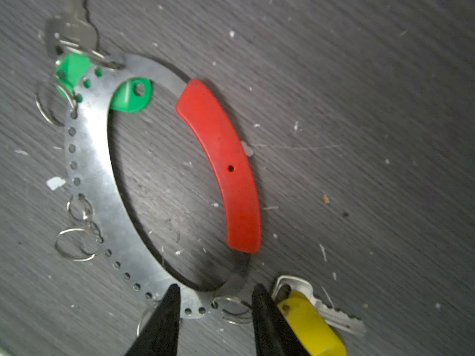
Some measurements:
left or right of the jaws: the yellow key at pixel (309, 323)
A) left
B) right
B)
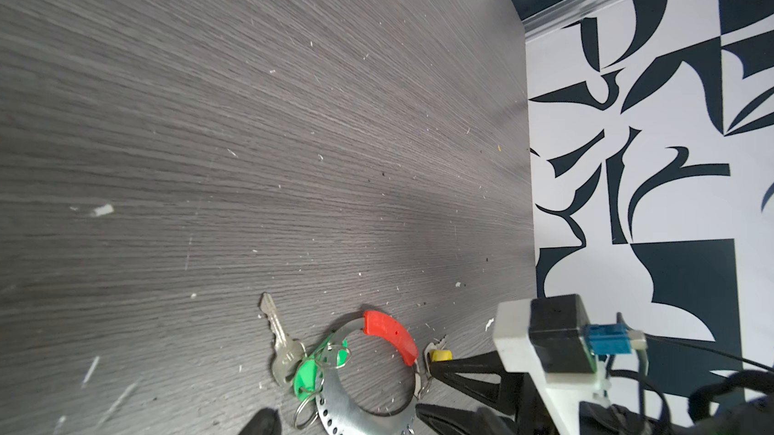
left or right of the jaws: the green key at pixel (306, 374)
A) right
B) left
B)
